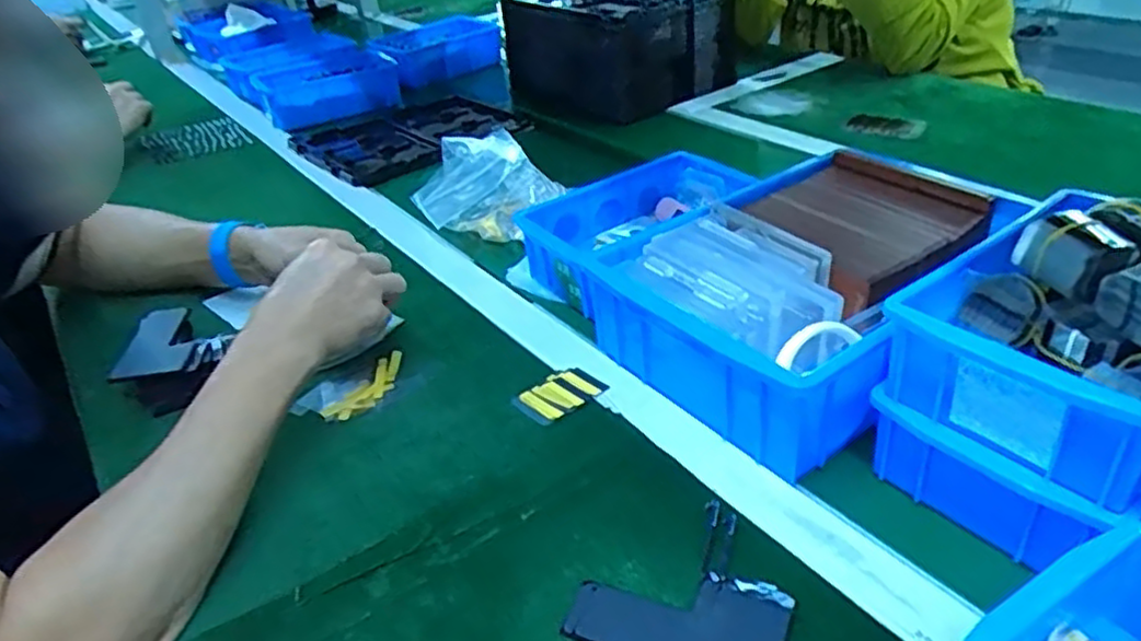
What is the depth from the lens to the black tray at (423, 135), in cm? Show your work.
Edge pixels: (317, 165), (520, 117)
Real size across the view: about 28.1 cm
Size in the image = sqrt((520 - 317)^2 + (165 - 117)^2) = 209 px
Focal length: about 770 px
Depth = focal length * real size / size in the image = 770 * 28.1 / 209 = 103.5 cm
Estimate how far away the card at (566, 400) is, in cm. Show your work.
Edge pixels: (514, 403), (607, 387)
Real size across the view: about 6.7 cm
Size in the image = sqrt((607 - 514)^2 + (403 - 387)^2) = 94 px
Depth = focal length * real size / size in the image = 770 * 6.7 / 94 = 54.9 cm
